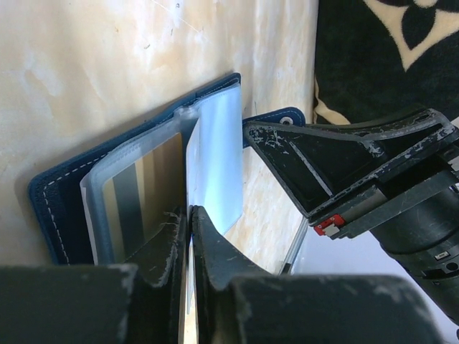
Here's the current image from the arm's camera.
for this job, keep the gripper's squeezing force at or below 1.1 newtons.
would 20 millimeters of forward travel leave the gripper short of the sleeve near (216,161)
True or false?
True
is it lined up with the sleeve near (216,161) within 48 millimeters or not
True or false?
True
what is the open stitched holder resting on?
a pale, marbled surface
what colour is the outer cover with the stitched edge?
dark navy blue
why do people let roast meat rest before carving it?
resting helps the meat hold on to more of its juices when it's cut.
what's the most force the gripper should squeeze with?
it should squeeze with no more than 1.1 newtons.
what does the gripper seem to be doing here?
it seems to be turning or lifting a page in a small open holder.
